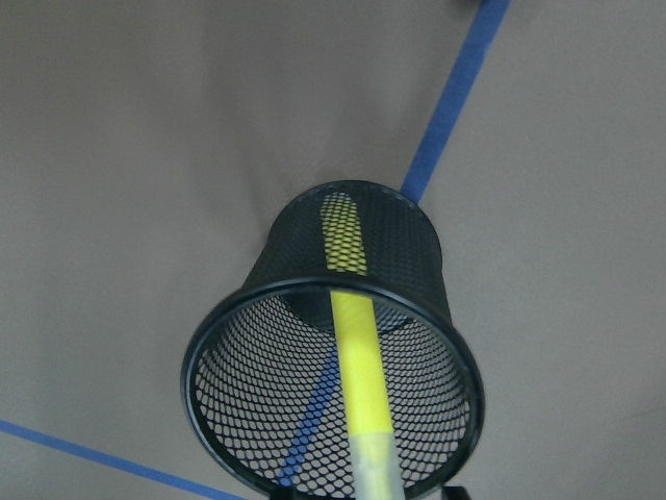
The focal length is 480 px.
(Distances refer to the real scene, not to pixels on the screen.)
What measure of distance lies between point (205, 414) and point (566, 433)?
199 mm

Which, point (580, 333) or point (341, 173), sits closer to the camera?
point (341, 173)

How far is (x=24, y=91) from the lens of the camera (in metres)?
0.211

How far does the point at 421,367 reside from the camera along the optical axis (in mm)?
197

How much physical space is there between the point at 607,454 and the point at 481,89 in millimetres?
208

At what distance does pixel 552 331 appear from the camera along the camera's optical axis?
232 millimetres

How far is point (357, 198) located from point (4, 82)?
0.537 feet

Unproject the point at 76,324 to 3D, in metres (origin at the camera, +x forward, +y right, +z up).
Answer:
(0.262, -0.139, -0.039)

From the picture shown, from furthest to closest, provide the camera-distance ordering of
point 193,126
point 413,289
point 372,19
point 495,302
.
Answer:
1. point 495,302
2. point 193,126
3. point 372,19
4. point 413,289

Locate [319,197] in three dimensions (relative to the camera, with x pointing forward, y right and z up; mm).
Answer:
(202, -5, 23)

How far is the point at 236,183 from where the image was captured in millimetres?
218

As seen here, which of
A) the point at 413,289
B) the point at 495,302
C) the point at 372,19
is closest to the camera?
the point at 413,289

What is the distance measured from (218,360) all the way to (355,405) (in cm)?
4.7

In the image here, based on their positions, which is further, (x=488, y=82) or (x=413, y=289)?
(x=488, y=82)

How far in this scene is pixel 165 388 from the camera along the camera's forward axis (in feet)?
0.902

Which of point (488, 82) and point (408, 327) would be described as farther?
point (408, 327)

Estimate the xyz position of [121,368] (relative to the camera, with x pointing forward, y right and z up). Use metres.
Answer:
(0.272, -0.119, -0.065)

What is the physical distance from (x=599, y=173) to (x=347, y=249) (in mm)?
121

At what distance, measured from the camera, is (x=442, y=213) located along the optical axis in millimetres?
213

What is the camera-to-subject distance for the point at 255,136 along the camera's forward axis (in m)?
0.208

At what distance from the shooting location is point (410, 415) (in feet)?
0.598

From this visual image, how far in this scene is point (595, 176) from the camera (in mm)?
199

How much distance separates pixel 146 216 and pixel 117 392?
117mm
